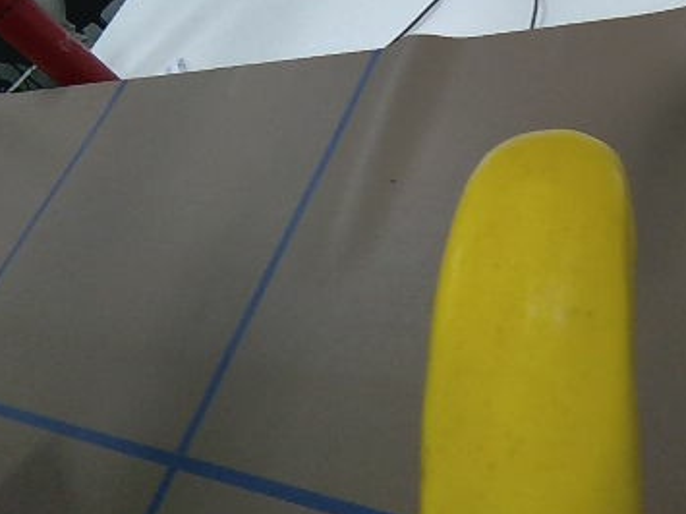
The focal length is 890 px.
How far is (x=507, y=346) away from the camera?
14.5 centimetres

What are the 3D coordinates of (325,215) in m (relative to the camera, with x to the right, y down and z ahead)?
(-0.014, -0.034, 0.729)

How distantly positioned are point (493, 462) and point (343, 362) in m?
0.49

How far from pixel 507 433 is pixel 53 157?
3.348 ft

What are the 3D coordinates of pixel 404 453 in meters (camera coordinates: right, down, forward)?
(0.039, 0.120, 0.557)

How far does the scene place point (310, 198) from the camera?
0.76 metres

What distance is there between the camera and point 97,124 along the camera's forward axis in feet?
3.50

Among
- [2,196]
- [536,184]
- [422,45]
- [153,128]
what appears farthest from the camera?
[2,196]

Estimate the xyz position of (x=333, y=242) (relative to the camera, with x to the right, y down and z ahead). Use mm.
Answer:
(-7, -12, 705)

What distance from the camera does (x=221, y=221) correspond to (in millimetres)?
810

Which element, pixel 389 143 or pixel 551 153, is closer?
pixel 551 153

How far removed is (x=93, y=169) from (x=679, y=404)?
72.8cm

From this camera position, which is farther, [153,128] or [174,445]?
[153,128]

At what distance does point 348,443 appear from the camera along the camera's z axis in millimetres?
586

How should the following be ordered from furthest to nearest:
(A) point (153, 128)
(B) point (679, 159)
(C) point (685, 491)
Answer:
(A) point (153, 128)
(B) point (679, 159)
(C) point (685, 491)

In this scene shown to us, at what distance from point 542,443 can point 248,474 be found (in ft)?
1.68

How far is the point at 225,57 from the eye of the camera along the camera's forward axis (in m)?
1.22

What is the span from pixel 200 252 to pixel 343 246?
16.5cm

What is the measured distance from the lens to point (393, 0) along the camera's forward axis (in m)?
1.06

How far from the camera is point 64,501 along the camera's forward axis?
72.5cm

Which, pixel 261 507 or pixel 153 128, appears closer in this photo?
pixel 261 507

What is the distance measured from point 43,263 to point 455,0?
0.52 metres

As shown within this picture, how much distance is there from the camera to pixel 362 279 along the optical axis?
2.172 ft
